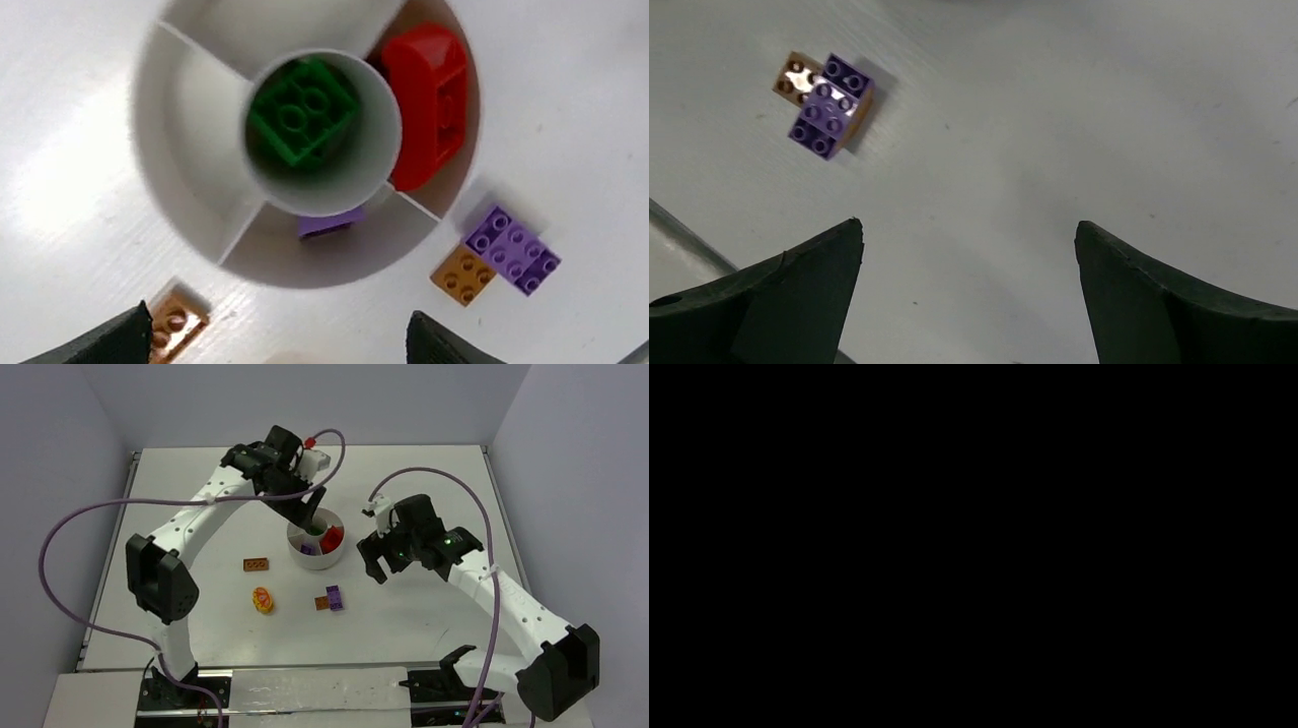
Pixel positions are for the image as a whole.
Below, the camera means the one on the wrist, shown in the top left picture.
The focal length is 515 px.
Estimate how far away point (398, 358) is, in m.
0.369
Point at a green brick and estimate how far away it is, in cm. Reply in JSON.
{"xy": [301, 112], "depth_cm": 22.8}
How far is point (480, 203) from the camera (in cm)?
33.4
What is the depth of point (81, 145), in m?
0.297
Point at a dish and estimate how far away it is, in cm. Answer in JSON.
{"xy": [191, 109], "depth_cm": 28.4}
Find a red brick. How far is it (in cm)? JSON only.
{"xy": [430, 101], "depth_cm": 19.4}
